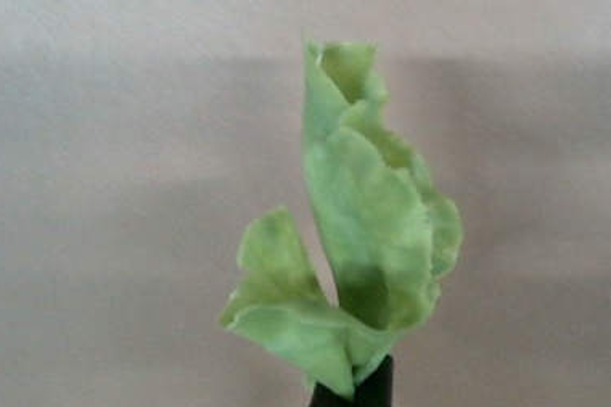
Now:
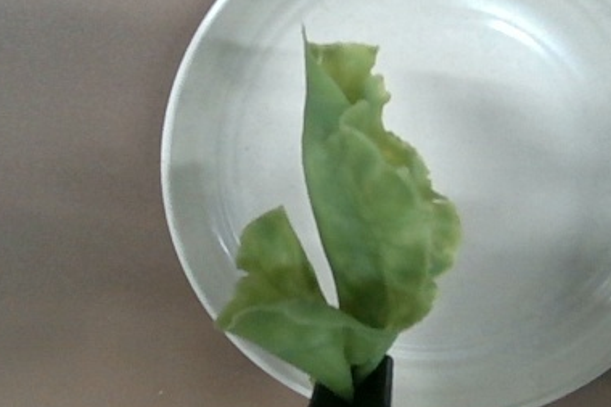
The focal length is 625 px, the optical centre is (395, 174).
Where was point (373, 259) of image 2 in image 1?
moved
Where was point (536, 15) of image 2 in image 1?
out of view
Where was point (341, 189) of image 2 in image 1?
moved
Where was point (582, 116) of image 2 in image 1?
out of view
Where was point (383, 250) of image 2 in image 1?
moved
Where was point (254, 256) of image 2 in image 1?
moved
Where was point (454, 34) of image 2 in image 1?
out of view
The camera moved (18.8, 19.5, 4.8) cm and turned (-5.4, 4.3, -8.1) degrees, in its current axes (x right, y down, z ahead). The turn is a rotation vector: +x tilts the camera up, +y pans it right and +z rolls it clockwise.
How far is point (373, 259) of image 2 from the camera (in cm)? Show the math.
In image 1: it moved, so can't triangulate
Estimated depth ~ 13.8 cm
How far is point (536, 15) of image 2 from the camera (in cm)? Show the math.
In image 1: out of view, so can't triangulate
Estimated depth ~ 21.8 cm
